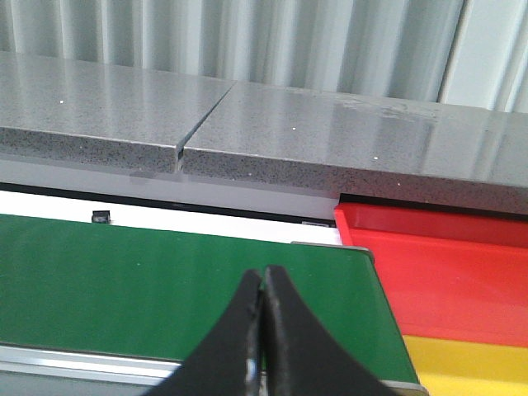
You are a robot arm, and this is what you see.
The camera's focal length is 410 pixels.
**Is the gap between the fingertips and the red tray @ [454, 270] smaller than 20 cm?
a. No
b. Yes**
a.

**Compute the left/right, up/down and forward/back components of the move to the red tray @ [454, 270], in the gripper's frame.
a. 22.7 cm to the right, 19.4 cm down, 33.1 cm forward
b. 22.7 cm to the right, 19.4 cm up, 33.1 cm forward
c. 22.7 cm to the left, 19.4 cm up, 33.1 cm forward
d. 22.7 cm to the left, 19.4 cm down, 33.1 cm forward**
a.

